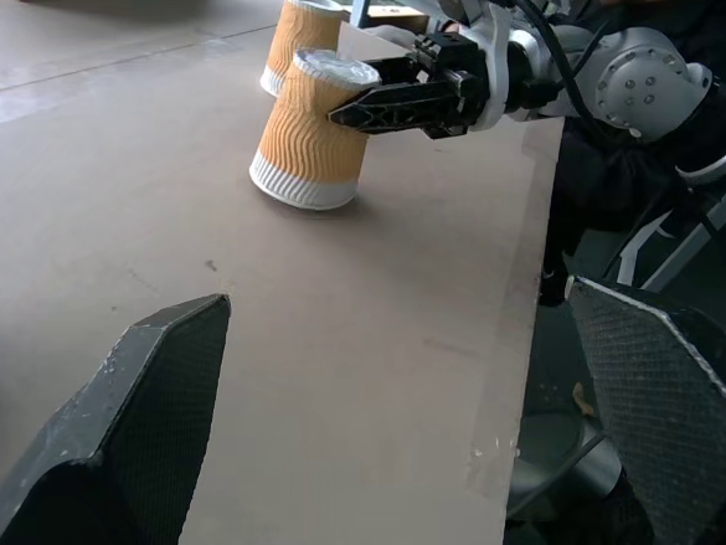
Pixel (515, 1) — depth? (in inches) Its depth is about 11.5 inches.
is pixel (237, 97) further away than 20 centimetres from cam Yes.
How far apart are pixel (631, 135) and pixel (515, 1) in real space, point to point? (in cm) I'd say 13.0 centimetres.
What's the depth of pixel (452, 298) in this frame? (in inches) It's 11.9 inches away.
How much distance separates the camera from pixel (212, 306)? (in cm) Estimated at 9.1 centimetres.
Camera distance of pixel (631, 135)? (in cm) Looks like 34.9 centimetres.
